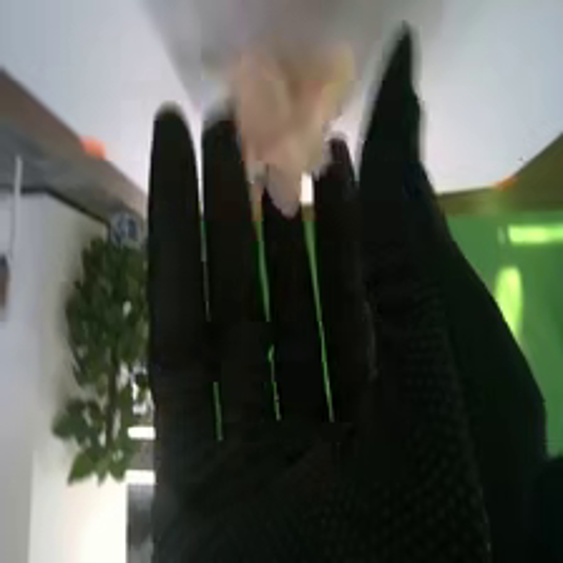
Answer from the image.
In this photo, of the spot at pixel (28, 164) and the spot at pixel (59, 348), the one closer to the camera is the spot at pixel (28, 164).
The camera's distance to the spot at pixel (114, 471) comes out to two hundred forty-four centimetres.
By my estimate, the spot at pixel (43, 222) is two hundred thirty centimetres from the camera.
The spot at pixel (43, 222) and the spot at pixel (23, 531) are one hundred thirty-two centimetres apart.
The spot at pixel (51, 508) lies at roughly two hundred twenty centimetres from the camera.
